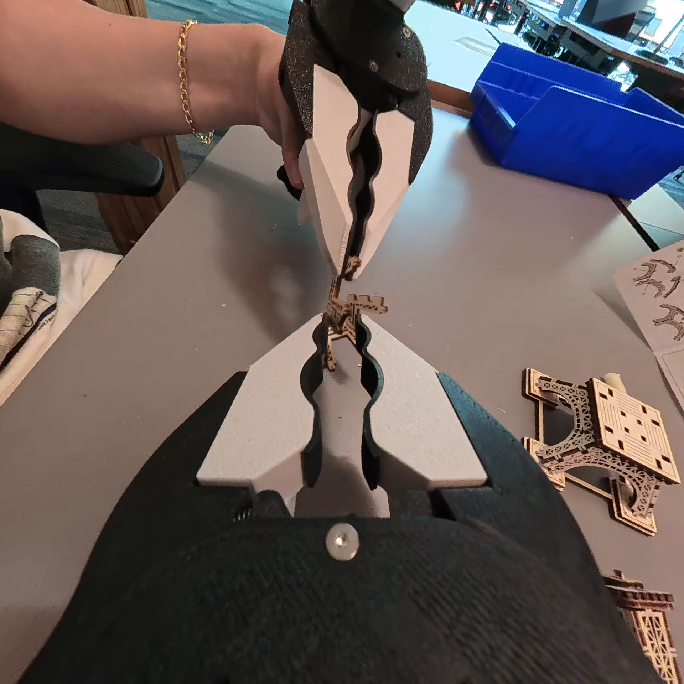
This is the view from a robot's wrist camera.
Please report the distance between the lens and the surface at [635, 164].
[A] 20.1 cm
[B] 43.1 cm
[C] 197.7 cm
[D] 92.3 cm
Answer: [B] 43.1 cm
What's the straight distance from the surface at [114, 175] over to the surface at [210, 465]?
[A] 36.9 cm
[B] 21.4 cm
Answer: [A] 36.9 cm
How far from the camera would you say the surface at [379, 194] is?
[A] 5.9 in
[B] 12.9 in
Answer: [A] 5.9 in
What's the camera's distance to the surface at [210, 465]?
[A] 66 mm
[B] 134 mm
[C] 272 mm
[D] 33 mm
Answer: [A] 66 mm
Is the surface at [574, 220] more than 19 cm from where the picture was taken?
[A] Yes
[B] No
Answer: [A] Yes
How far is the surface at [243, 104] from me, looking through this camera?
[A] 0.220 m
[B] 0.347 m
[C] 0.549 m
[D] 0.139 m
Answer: [A] 0.220 m
